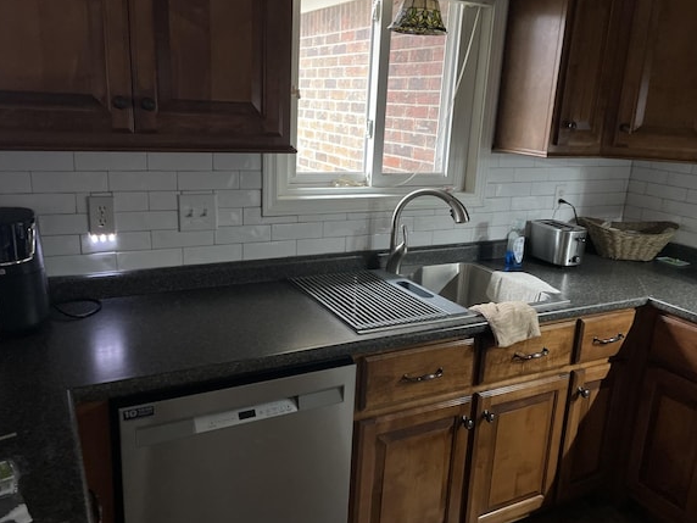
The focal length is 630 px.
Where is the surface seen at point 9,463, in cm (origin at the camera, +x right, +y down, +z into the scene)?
(-58, 35, 109)

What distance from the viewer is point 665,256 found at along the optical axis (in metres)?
2.77

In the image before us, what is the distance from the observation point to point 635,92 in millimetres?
2294

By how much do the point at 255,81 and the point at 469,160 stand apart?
115cm

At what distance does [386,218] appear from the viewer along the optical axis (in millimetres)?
2372

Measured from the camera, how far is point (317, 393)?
5.43ft

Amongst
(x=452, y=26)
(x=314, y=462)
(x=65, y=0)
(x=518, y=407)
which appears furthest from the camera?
(x=452, y=26)

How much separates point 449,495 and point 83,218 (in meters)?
1.43

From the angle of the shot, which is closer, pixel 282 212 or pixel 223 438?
pixel 223 438

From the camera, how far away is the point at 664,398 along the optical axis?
2.22m

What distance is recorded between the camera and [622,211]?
2975 millimetres

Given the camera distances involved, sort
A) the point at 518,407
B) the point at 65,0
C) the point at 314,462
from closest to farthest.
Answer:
the point at 65,0 → the point at 314,462 → the point at 518,407

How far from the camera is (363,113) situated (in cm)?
238

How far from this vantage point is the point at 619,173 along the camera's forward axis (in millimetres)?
2902

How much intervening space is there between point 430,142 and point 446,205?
277 millimetres

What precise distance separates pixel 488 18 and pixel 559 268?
1007 mm

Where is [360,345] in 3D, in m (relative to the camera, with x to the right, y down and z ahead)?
(0.03, 0.22, 1.68)

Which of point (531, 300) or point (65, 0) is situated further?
point (531, 300)

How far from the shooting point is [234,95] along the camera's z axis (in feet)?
5.37

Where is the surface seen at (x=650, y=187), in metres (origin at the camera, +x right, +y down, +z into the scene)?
(1.37, -0.34, 2.85)

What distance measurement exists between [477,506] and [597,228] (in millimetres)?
1313

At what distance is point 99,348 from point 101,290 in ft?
1.28

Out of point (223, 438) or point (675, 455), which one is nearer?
point (223, 438)
